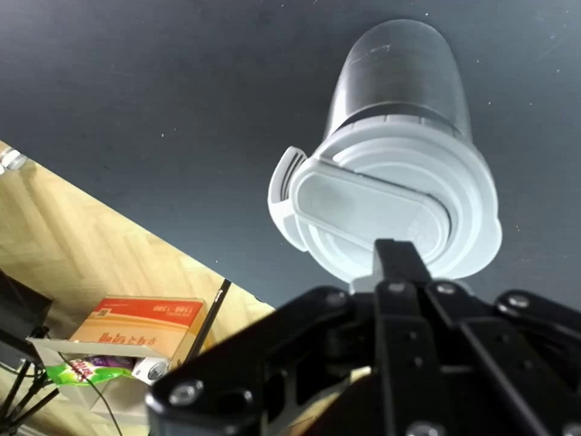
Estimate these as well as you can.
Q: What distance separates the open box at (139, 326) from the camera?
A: 159.8 centimetres
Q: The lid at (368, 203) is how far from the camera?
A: 18.4 centimetres
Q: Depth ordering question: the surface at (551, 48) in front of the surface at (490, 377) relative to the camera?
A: no
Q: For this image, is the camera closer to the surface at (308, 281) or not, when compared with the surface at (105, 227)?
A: yes
